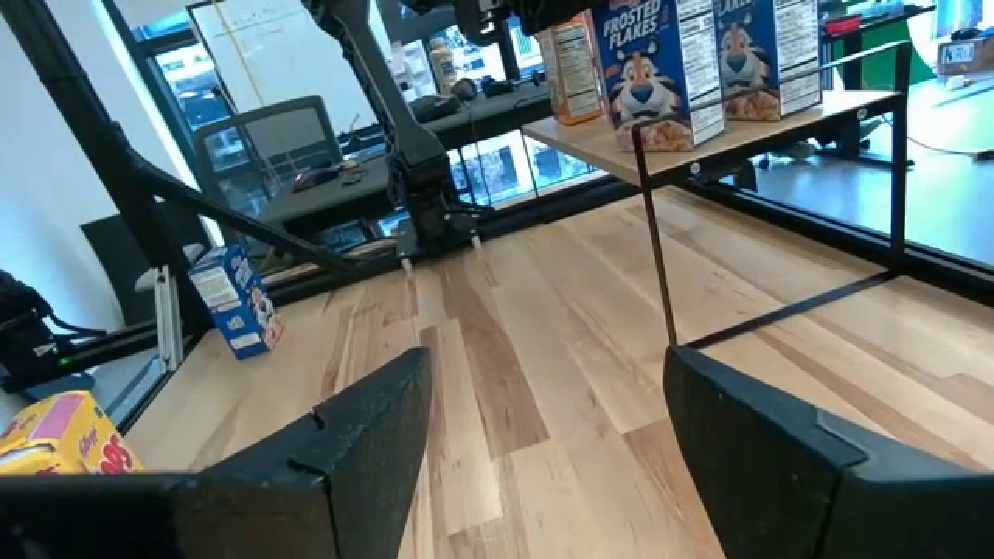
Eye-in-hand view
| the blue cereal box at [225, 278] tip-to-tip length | 13.1 centimetres |
